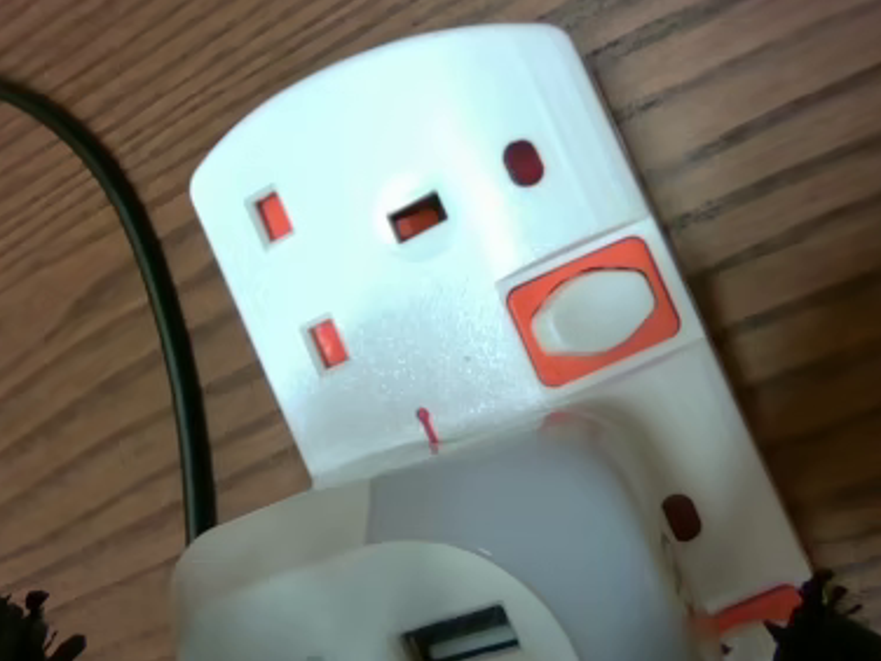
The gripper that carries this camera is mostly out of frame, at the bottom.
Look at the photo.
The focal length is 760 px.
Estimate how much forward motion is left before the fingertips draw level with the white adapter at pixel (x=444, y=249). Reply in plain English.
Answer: Ignoring sideways offset, the white adapter at pixel (x=444, y=249) is ahead of the fingertips along the gripper's pointing direction by 0.037 m.
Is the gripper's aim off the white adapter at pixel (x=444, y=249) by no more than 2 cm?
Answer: No.
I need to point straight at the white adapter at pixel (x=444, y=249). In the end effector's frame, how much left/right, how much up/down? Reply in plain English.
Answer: The in-plane displacement from the gripper axis to the white adapter at pixel (x=444, y=249) amounts to 0.005 m to the right and 0.040 m up.
